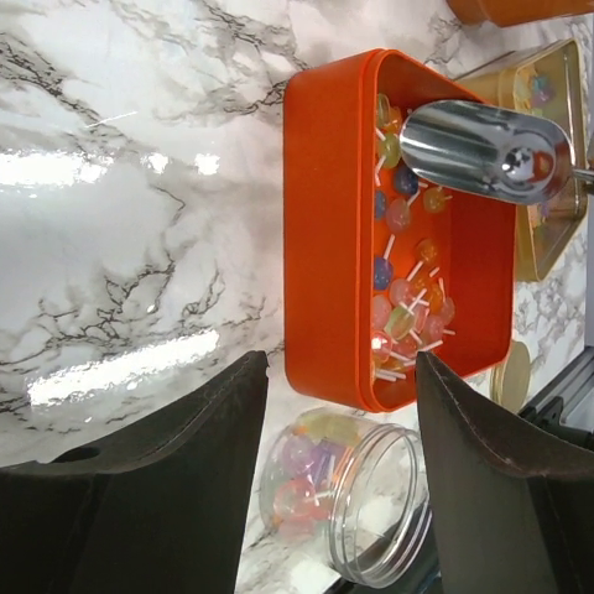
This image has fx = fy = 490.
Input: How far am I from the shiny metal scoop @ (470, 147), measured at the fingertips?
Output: 21.0 cm
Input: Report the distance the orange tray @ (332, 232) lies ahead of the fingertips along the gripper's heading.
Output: 9.5 cm
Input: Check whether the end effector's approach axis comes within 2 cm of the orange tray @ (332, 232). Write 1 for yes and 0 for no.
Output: 0
